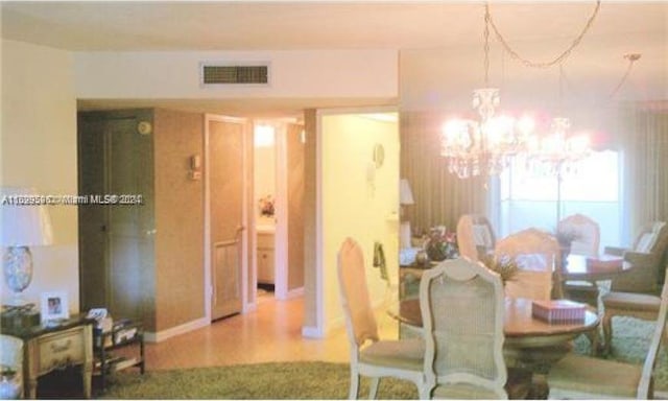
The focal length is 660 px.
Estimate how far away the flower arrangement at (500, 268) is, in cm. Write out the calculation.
Endpoints: (487, 255), (512, 280)
True size ≈ 19.6 cm
Apparent size = √((512 - 487)² + (280 - 255)²) = 35 px
Depth = focal length × true size / apparent size = 660 × 19.6 / 35 = 369.6 cm
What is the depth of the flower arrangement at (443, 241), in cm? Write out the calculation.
Endpoints: (441, 225), (441, 261)
True size ≈ 26.2 cm
Apparent size = 261 - 225 = 36 px
Depth = focal length × true size / apparent size = 660 × 26.2 / 36 = 480.3 cm
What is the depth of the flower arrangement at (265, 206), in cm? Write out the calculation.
Endpoints: (267, 194), (267, 217)
True size ≈ 28.8 cm
Apparent size = 217 - 194 = 23 px
Depth = focal length × true size / apparent size = 660 × 28.8 / 23 = 826.4 cm
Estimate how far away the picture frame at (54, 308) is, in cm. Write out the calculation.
Endpoints: (54, 291), (54, 321)
True size ≈ 18.3 cm
Apparent size = 321 - 291 = 30 px
Depth = focal length × true size / apparent size = 660 × 18.3 / 30 = 402.6 cm
